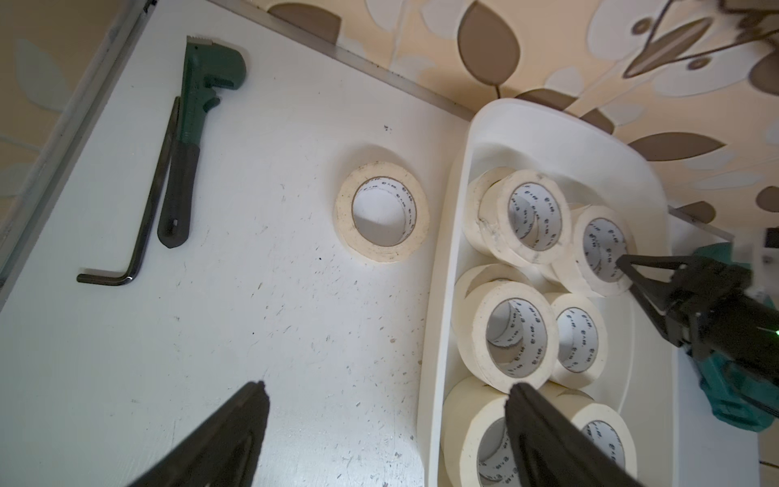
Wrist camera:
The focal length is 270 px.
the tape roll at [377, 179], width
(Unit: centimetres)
About 11.3 cm.
